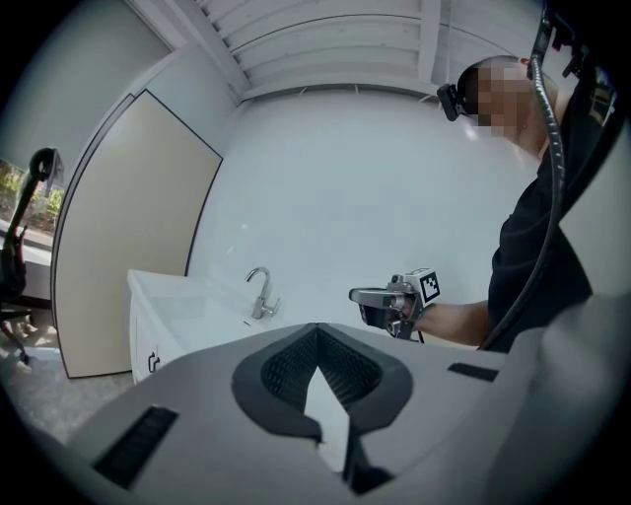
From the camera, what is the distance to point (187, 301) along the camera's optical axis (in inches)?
22.49

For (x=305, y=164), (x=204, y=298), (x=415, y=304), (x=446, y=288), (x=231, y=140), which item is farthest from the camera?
(x=231, y=140)

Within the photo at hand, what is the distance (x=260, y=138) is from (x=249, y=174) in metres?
0.417

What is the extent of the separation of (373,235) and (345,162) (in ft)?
1.637

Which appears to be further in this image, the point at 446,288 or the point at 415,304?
the point at 446,288

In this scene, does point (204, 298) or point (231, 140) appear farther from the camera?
point (231, 140)

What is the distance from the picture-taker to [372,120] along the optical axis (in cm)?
86.8

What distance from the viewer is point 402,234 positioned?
67.9cm

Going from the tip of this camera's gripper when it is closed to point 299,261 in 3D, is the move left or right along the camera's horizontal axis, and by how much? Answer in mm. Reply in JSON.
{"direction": "left", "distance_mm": 93}

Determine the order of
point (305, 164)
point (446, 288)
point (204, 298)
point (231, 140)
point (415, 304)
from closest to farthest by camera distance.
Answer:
point (415, 304) < point (446, 288) < point (204, 298) < point (305, 164) < point (231, 140)

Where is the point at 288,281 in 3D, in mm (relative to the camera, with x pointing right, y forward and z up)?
(-142, 767, -160)

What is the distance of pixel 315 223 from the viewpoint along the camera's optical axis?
797mm

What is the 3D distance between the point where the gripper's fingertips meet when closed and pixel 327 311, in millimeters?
630

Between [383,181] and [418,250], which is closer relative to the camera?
[418,250]

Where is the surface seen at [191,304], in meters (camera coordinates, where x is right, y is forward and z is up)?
(-0.594, 0.573, -0.255)

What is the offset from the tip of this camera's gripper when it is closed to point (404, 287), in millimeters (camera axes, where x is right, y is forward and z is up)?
(183, 177, -24)

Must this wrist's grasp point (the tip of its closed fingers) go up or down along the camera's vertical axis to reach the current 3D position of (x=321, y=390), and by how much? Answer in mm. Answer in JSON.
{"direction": "down", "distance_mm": 405}

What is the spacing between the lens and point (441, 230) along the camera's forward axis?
0.632m

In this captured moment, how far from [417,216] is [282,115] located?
57.37 inches

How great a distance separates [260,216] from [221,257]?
1.290ft

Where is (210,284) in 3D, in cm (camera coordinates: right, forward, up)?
(-70.7, 87.1, -22.5)

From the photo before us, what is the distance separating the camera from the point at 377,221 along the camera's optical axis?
0.721 m

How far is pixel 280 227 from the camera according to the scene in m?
0.843

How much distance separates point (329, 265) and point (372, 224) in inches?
11.89

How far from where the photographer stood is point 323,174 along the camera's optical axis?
85.1 centimetres

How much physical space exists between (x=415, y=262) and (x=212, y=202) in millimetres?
1463

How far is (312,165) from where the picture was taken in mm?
887
